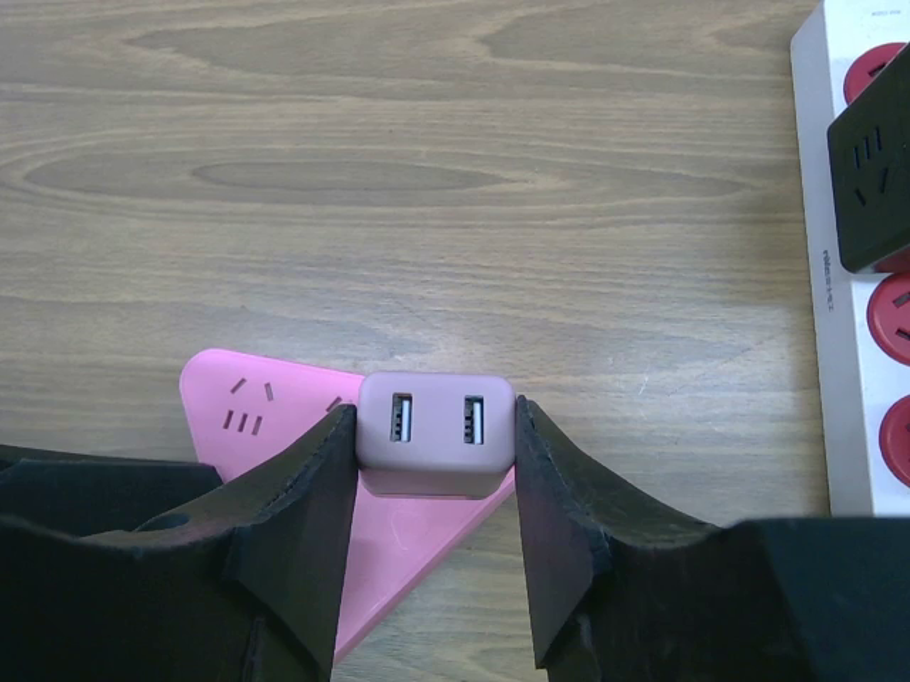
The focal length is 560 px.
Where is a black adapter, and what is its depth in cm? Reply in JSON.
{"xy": [868, 138], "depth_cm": 18.4}
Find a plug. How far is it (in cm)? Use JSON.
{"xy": [434, 432], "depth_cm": 13.6}
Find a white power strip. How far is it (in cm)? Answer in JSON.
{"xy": [863, 382], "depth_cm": 20.3}
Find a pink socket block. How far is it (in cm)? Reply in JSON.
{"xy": [250, 405], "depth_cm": 22.3}
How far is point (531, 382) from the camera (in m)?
0.245
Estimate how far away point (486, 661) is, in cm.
23.1
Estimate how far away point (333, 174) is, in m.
0.270
